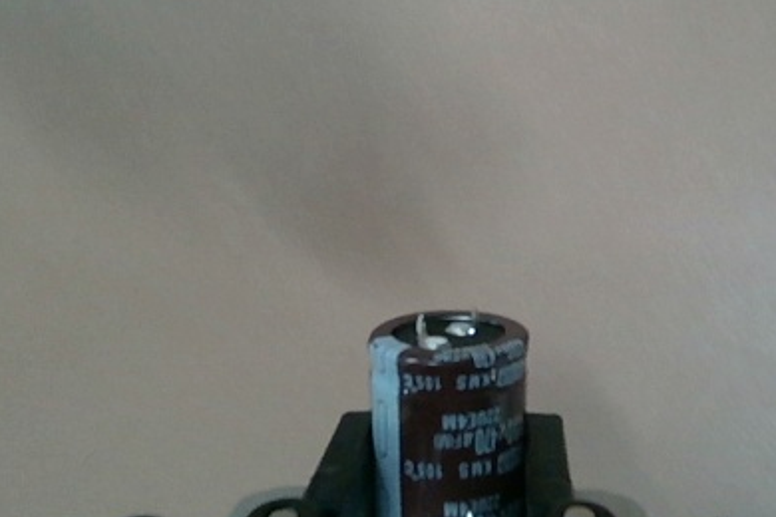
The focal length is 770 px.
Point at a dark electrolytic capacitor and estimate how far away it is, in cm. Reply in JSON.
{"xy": [448, 368], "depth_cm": 13.5}
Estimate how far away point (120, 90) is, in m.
0.24
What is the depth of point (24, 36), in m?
0.24
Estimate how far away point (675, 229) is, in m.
0.24
